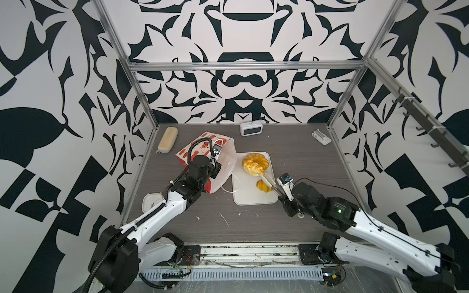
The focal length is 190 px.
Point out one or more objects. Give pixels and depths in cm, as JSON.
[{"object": "beige glasses case", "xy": [169, 134], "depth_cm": 112.3}, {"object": "white digital alarm clock", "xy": [247, 128], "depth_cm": 112.4}, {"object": "small white remote device", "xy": [320, 137], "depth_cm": 114.9}]
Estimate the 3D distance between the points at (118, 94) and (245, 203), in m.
0.81
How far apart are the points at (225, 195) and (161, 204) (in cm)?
43.9
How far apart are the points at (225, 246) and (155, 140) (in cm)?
77.0
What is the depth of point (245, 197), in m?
0.90
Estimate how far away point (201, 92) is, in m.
1.10
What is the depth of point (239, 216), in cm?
85.5
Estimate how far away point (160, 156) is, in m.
1.08
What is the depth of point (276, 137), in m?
1.16
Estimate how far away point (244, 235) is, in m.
0.81
